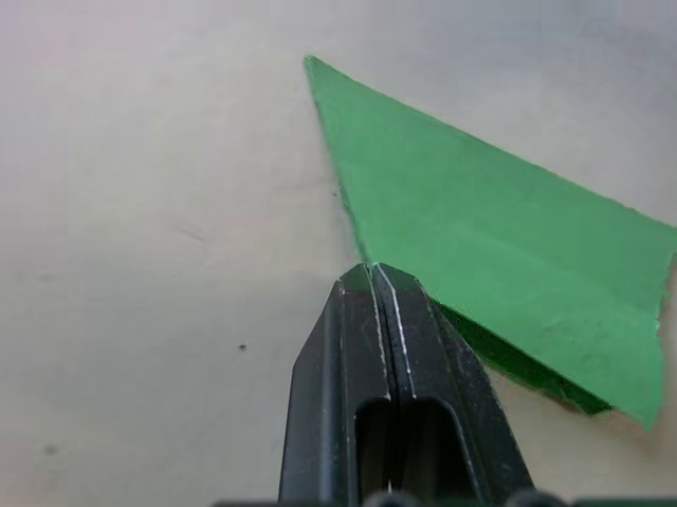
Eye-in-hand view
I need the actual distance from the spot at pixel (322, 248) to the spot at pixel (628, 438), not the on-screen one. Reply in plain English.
approx 8.9 centimeters
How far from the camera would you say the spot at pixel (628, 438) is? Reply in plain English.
About 9.9 centimeters from the camera.
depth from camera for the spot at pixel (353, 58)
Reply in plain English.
Approximately 15.0 centimeters.
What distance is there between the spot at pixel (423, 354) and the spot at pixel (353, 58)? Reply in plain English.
About 12.1 centimeters, straight-line.
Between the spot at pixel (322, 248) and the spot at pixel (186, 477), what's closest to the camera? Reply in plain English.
Should be the spot at pixel (186, 477).
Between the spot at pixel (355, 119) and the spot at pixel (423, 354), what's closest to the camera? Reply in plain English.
I'd say the spot at pixel (423, 354).
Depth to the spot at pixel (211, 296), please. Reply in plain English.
10.8 centimeters from the camera.
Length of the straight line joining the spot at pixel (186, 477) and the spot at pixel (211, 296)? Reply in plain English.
Around 4.2 centimeters, point to point.
